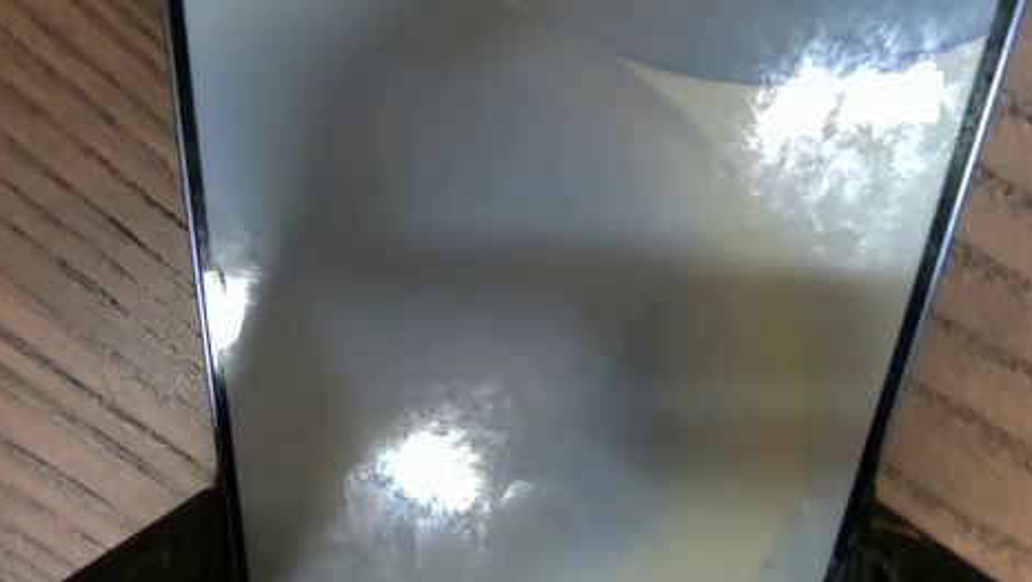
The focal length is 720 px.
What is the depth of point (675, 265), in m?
0.077
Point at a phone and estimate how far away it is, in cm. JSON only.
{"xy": [582, 107], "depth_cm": 7.1}
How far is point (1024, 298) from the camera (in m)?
0.084
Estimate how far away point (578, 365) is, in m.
0.081
